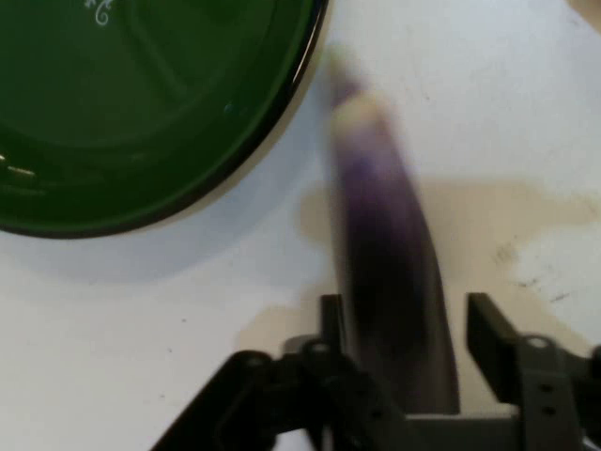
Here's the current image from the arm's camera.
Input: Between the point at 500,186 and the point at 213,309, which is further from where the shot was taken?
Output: the point at 213,309
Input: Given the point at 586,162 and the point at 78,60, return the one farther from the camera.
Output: the point at 78,60
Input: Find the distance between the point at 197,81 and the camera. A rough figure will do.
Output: 236 millimetres
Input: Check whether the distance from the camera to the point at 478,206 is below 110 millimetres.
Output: no
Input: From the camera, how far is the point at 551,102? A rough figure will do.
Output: 211 millimetres
